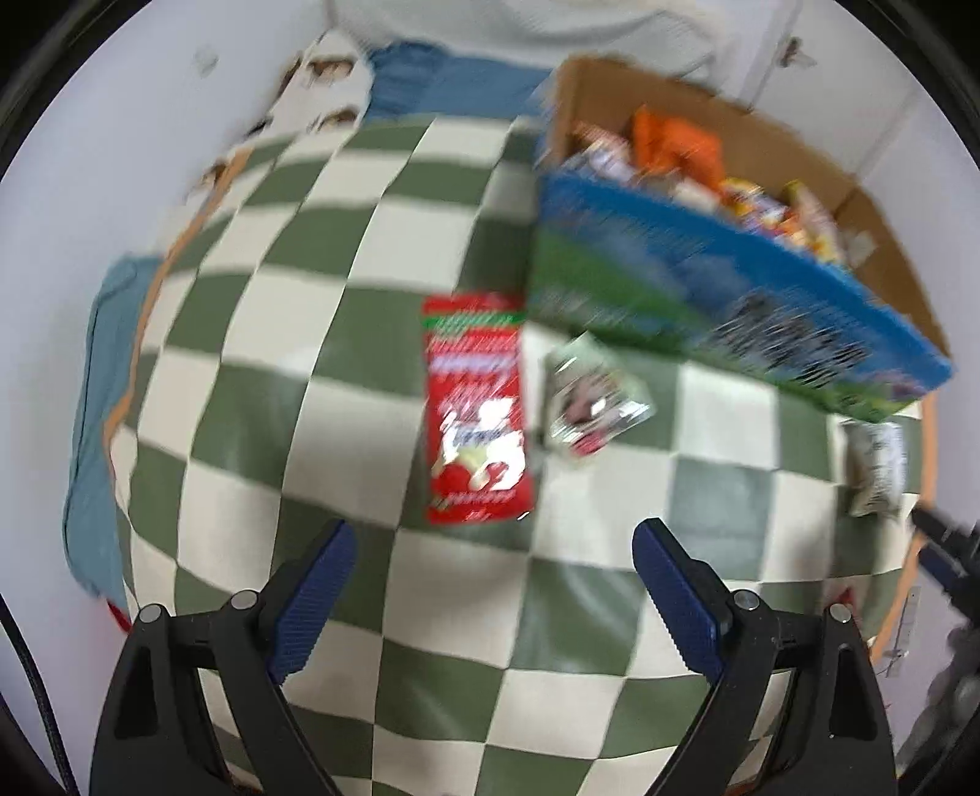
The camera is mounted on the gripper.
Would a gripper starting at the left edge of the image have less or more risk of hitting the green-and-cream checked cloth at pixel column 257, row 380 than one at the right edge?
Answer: more
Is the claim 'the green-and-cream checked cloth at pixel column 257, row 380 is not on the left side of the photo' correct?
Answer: no
